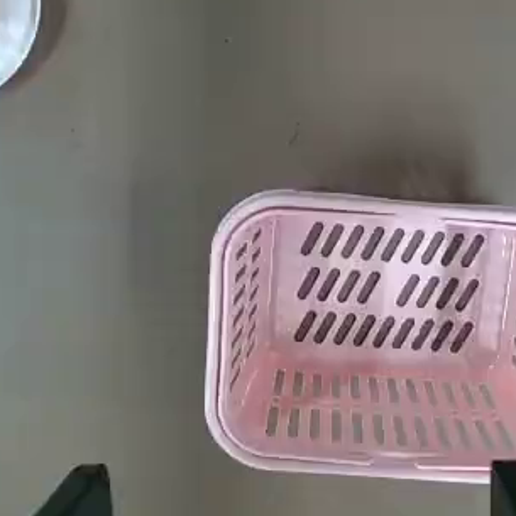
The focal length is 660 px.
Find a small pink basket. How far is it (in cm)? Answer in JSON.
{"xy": [395, 339], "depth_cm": 61.4}
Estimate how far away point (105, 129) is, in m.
0.573
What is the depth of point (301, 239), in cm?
59.3
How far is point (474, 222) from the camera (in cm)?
44.7
